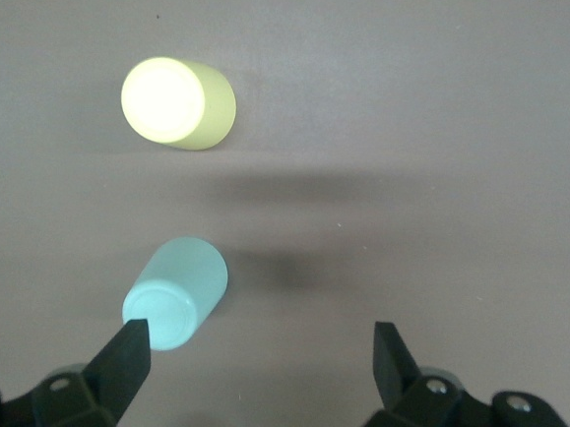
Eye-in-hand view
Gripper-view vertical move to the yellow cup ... up
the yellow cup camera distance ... 0.253 m
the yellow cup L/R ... left
